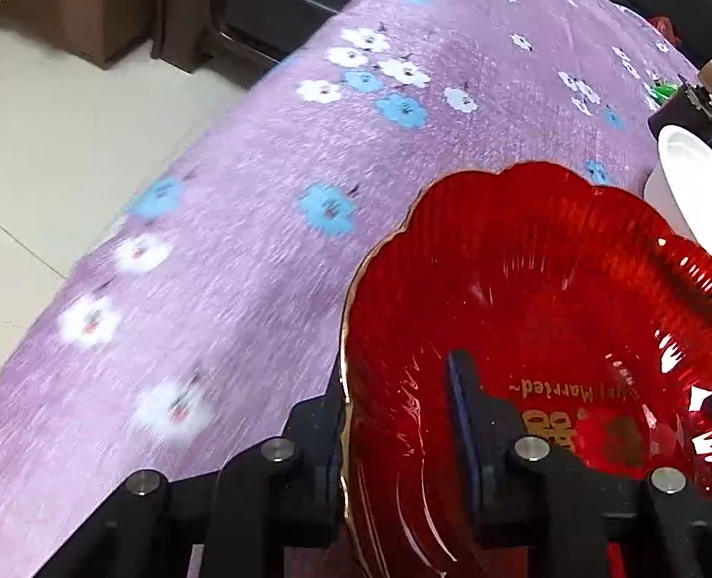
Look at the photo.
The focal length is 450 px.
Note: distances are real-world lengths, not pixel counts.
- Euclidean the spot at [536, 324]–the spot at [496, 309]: 2.1 cm.
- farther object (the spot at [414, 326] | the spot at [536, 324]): The spot at [536, 324].
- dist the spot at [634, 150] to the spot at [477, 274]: 23.4 cm.
